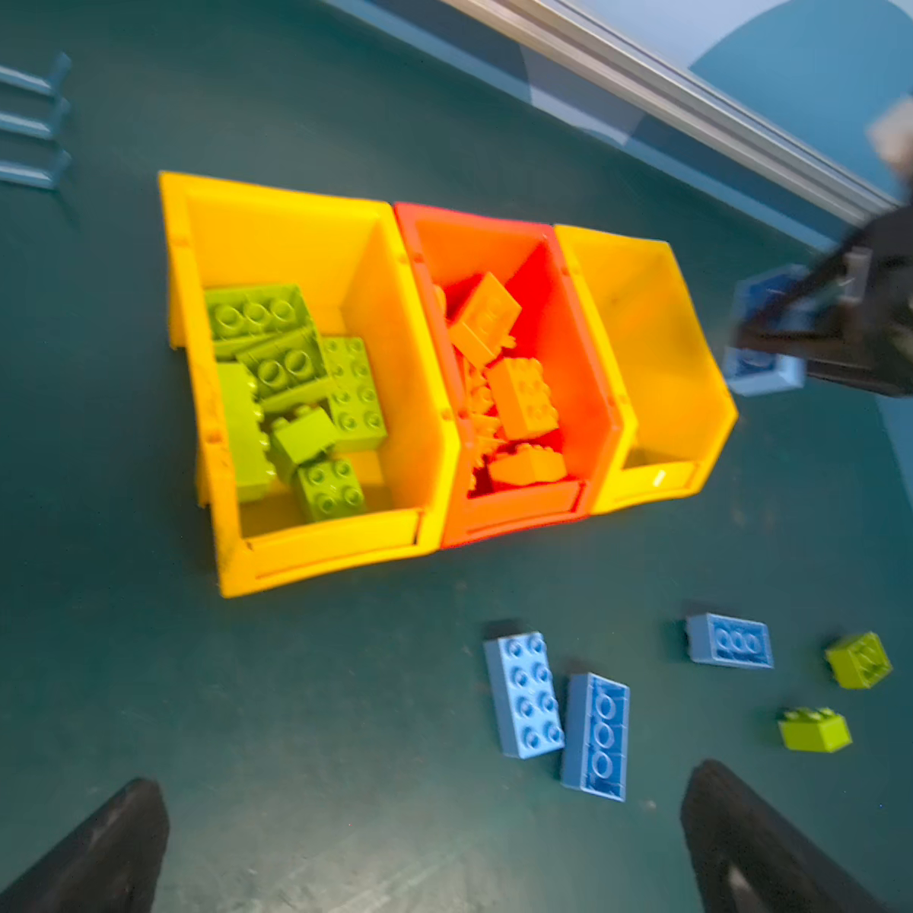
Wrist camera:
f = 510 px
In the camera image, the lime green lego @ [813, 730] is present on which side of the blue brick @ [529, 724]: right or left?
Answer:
right
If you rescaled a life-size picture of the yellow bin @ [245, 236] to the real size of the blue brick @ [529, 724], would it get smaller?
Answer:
yes
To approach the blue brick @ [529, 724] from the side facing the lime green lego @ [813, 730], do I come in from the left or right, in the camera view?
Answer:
right
